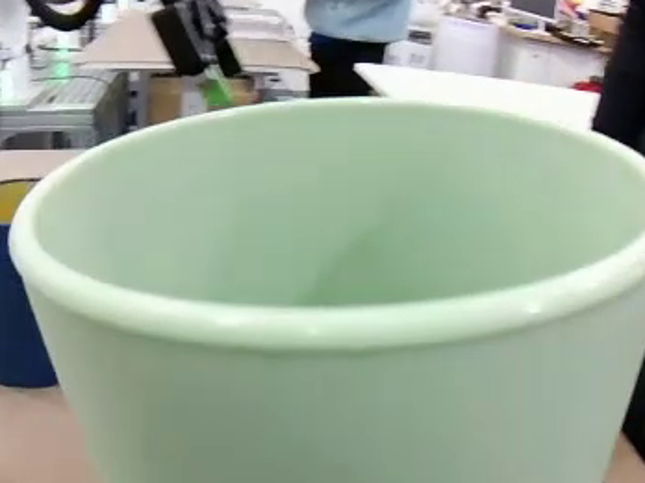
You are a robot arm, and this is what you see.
The mint cup at x=353, y=393 sits two inches from the camera.
The image puts the spot at x=566, y=49 at a depth of one hundred fifty-six inches.
As for the spot at x=490, y=150 and the spot at x=564, y=50, the farther away is the spot at x=564, y=50.
Between the spot at x=125, y=422 and the spot at x=4, y=128, the nearer to the camera turns out to be the spot at x=125, y=422.
The distance from the spot at x=618, y=235 to the mint cup at x=353, y=393 is two inches.
